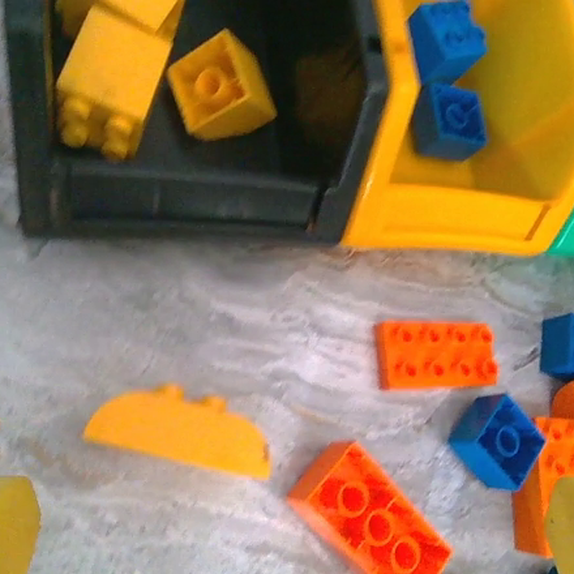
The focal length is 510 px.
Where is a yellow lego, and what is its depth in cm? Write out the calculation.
Position in the image: (218, 84)
Endpoints: (178, 106), (259, 71)
Size in pixels = sqrt((259 - 178)^2 + (106 - 71)^2) = 88 px
Physical size: about 4.0 cm
Depth = focal length * physical size / size in pixels = 510 * 4.0 / 88 = 23.2 cm
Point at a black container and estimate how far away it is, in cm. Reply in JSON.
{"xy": [282, 181], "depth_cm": 19.3}
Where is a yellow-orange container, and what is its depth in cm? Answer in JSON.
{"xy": [502, 201], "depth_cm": 23.5}
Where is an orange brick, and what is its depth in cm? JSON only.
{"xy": [346, 496], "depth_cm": 20.4}
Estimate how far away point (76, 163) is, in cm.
16.3
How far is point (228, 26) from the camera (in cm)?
25.2
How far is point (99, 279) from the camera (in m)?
0.202
